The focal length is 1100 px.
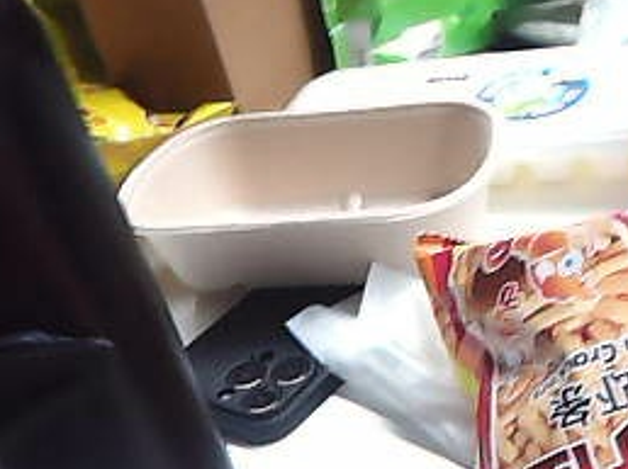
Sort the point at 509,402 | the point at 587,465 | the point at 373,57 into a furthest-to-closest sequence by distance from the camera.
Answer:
the point at 373,57
the point at 509,402
the point at 587,465

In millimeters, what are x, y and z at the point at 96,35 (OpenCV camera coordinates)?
(-125, -115, 676)

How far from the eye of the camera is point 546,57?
2.071 feet

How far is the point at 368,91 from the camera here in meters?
0.649

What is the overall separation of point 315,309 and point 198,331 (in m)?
0.065

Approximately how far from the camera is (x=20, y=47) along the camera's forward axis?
0.252 m

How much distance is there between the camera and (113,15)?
65.8 cm

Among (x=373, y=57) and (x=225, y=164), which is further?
(x=373, y=57)

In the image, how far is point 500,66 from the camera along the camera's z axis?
2.089ft

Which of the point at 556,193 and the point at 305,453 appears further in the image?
the point at 556,193

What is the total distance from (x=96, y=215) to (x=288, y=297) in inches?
10.18

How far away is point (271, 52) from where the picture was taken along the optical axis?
66.8cm

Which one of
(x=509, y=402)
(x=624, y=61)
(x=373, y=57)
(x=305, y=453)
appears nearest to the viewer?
(x=509, y=402)

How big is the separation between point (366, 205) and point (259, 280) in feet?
0.282

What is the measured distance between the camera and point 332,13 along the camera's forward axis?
69.1cm

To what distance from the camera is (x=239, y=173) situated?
60.3 cm

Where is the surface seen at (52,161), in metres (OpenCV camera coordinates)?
(-0.058, -0.016, 0.260)

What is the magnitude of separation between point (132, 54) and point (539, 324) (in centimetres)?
37.8

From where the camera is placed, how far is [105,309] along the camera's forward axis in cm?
27.6

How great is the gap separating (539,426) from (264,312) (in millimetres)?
205

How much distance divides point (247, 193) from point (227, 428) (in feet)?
0.583

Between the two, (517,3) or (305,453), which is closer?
(305,453)

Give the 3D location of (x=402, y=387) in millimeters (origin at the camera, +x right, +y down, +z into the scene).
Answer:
(35, 62, 441)
